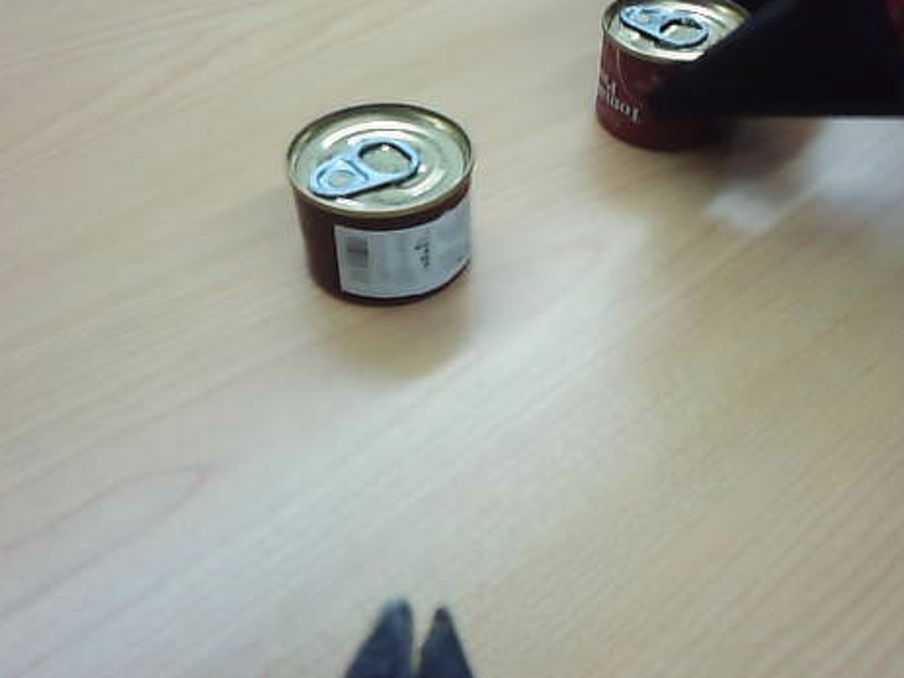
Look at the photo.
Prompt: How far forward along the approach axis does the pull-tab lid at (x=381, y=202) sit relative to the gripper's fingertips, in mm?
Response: 163

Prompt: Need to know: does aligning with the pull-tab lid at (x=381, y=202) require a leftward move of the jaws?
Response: yes

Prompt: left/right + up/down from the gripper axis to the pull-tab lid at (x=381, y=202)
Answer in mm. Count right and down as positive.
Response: -27, 20

